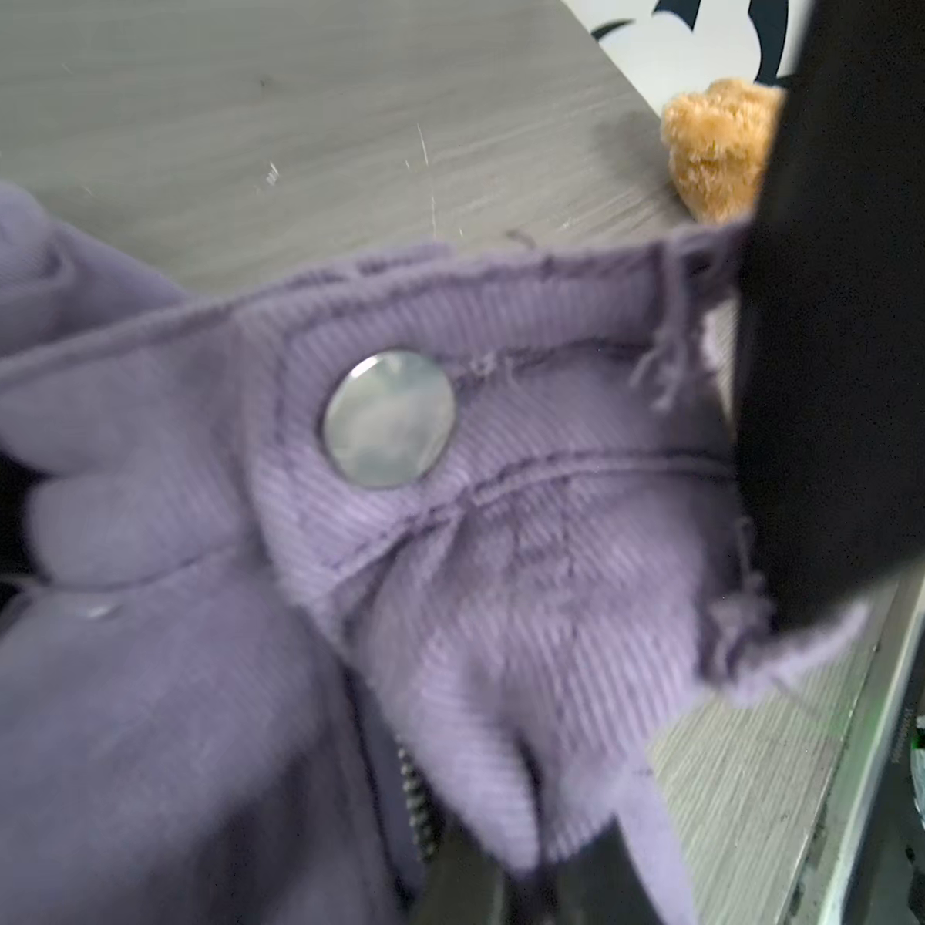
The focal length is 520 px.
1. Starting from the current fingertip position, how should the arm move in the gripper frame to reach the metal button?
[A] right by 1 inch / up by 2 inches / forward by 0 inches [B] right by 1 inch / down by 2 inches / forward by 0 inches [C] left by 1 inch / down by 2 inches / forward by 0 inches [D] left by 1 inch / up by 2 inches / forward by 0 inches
D
